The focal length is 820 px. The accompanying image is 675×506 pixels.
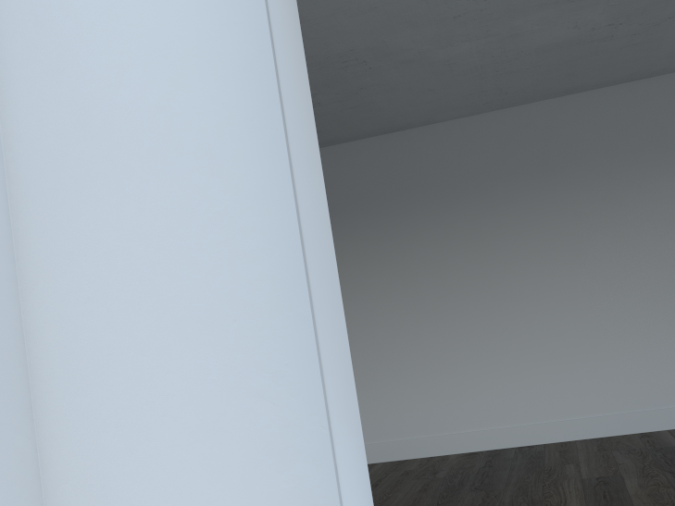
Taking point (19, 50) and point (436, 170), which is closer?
point (19, 50)

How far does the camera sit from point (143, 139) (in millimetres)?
2829

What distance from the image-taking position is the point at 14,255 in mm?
2925

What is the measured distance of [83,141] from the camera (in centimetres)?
289

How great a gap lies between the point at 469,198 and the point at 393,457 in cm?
265

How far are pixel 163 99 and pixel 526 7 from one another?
3393 mm

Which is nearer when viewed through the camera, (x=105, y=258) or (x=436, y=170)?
(x=105, y=258)

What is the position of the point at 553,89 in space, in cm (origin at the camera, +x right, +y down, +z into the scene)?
(198, -150, 756)

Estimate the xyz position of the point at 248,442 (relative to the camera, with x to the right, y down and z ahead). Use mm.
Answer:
(-289, 617, 2660)

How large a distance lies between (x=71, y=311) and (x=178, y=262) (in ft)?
1.43

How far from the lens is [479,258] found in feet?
26.1

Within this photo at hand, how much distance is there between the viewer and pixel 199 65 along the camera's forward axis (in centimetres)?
279

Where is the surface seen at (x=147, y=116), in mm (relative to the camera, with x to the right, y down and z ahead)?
(-653, -471, 2831)

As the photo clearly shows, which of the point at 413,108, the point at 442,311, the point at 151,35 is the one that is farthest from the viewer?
the point at 442,311

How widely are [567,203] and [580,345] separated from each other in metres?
1.34

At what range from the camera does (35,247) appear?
2910mm

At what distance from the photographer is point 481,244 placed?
7965 millimetres

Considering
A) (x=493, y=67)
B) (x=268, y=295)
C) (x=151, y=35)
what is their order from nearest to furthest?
(x=268, y=295) < (x=151, y=35) < (x=493, y=67)

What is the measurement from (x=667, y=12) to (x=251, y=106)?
4.37 m

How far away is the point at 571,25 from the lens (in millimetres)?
5923

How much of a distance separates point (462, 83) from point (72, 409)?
4.97m

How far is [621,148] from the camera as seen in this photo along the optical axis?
769 cm

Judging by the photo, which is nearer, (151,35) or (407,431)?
(151,35)
